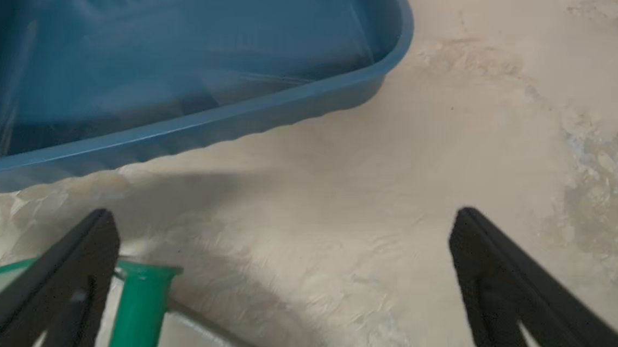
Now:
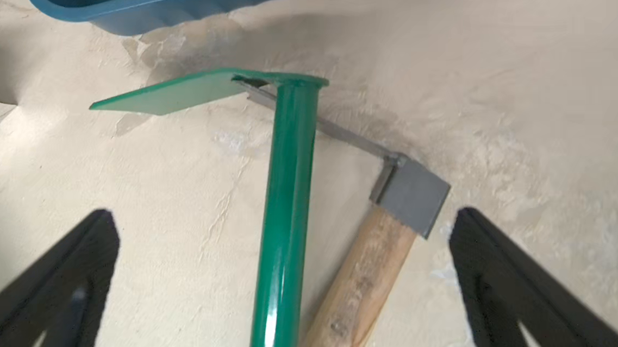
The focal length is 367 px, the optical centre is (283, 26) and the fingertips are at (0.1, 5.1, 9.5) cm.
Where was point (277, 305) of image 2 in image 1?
out of view
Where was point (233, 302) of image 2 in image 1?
out of view
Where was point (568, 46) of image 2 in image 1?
[447, 216]
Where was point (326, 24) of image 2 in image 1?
[216, 184]
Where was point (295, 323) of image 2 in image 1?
out of view
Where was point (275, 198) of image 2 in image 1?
out of view
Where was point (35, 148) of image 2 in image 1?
out of view
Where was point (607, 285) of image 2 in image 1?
out of view
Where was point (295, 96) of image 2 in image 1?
[138, 292]
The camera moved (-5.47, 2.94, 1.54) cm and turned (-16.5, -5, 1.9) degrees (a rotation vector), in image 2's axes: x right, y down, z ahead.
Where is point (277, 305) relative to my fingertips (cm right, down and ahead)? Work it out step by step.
Match in image 1: out of view, so can't triangulate
Depth by eye ≈ 16.9 cm
Right of the camera ≈ -0.2 cm
Down from the camera ≈ 12.0 cm
From the fingertips = (right, down, depth) − fingertips = (-0.2, 12.0, 16.9) − (0.1, 5.1, 9.5) = (-0.3, 6.9, 7.4) cm
If I closed now, would that point be between the fingertips? no
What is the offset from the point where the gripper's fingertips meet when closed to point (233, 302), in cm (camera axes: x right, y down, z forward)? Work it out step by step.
Match in image 1: out of view, so can't triangulate
Depth by eye ≈ 22.1 cm
Right of the camera ≈ -3.0 cm
Down from the camera ≈ 15.6 cm
From the fingertips = (right, down, depth) − fingertips = (-3.0, 15.6, 22.1) − (0.1, 5.1, 9.5) = (-3.1, 10.5, 12.6) cm
If I closed now, would that point be between the fingertips? no
